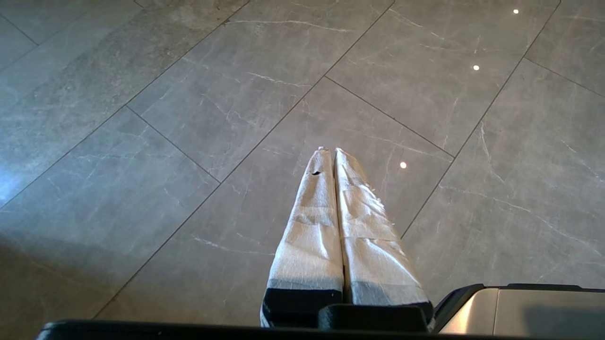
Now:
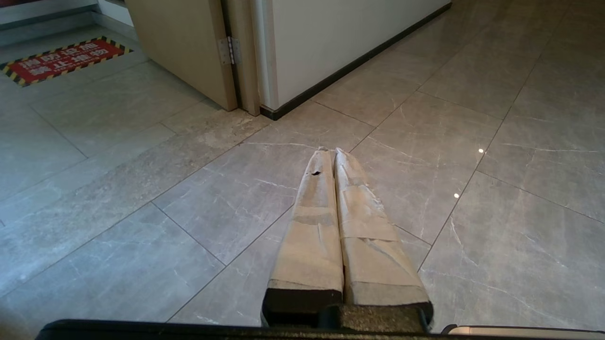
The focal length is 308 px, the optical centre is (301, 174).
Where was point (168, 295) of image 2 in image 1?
[162, 216]
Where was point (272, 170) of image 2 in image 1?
[267, 60]
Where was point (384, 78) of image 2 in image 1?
out of view
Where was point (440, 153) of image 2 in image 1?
[481, 33]
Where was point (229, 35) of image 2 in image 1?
out of view
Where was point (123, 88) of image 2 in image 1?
out of view
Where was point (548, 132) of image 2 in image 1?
out of view
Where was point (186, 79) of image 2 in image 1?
out of view
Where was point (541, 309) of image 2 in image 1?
[565, 229]
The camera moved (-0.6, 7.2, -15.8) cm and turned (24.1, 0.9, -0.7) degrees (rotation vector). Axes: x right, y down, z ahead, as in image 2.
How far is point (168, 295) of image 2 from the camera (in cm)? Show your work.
Same point in image 1: (162, 216)
Lens distortion: small
With the camera's turn undone = (162, 216) rotated by (-24.1, -0.9, 0.7) degrees = (131, 364)
Shift in y = 364 - 295 = 69 px
Pixels from centre = 364 - 174 = 190 px
Depth = (focal length * move down - pixels from centre * move ahead) / shift = (308 * 7.2 - 190 * (-15.8)) / 69 = (2217.6 - (-3002)) / 69 = 5219.6 / 69 = 75.6 cm
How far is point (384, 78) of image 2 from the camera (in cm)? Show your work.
Same point in image 1: out of view, so can't triangulate
Depth by eye ~ 161.5 cm
